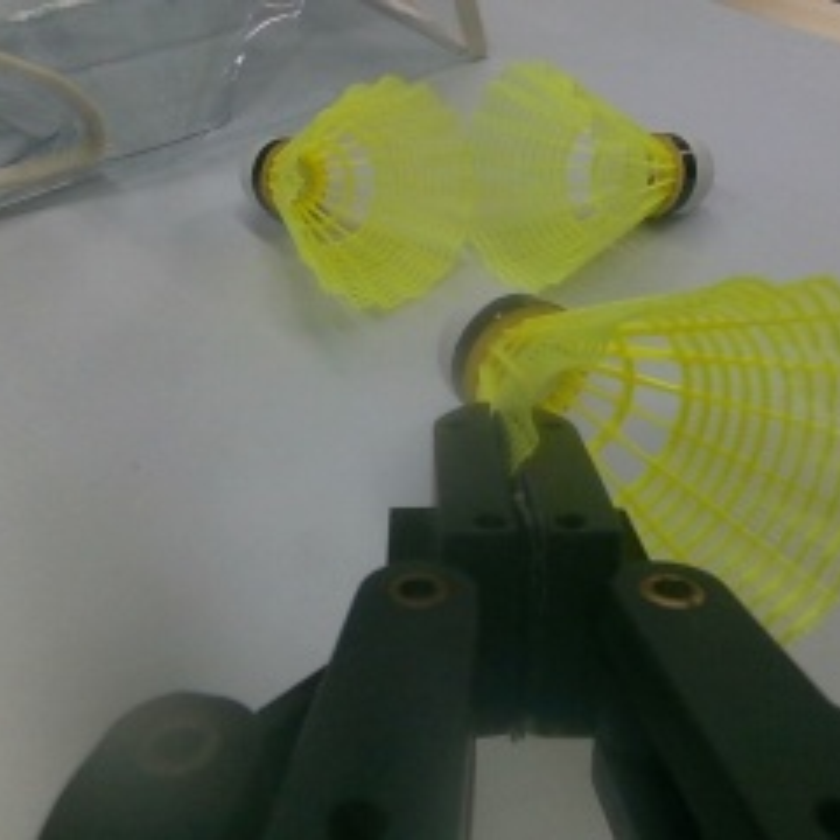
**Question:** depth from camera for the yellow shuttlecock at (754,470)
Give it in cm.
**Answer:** Approximately 16 centimetres.

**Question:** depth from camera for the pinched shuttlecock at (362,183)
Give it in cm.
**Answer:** Approximately 25 centimetres.

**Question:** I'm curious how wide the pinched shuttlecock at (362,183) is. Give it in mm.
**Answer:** Approximately 62 millimetres.

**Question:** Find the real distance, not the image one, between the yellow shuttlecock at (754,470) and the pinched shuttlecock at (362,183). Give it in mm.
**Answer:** Approximately 154 millimetres.

